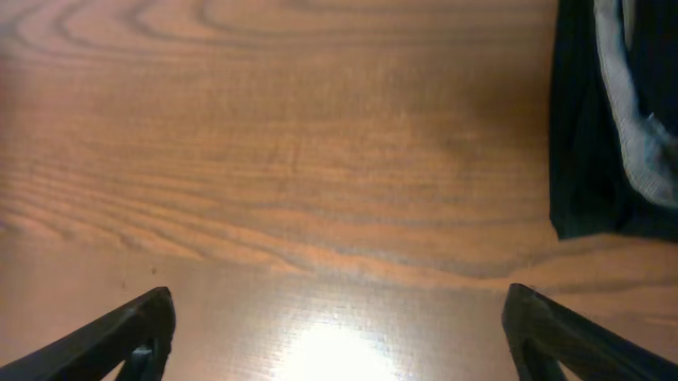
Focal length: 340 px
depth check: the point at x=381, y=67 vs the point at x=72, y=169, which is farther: The point at x=72, y=169.
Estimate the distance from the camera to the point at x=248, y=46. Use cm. 32.1 cm.
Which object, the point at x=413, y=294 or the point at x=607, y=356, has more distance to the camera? The point at x=413, y=294.
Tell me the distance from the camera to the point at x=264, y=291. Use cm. 28.7 cm.
